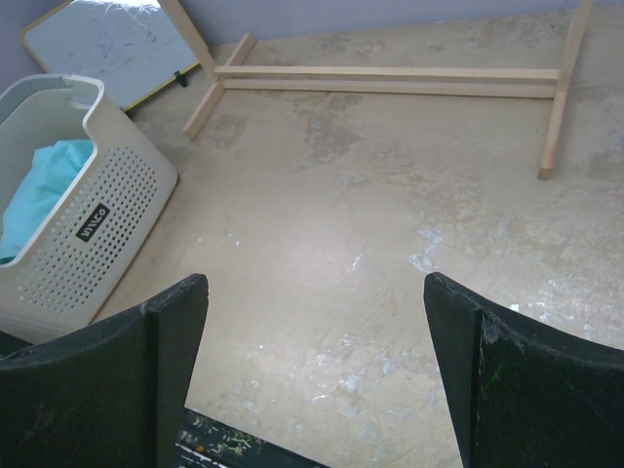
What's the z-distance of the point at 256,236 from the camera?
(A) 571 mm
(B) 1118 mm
A
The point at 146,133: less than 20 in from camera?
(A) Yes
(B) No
B
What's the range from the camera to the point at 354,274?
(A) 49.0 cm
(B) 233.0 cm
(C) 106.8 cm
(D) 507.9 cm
A
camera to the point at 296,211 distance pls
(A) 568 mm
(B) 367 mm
A
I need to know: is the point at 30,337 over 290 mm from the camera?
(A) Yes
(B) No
A
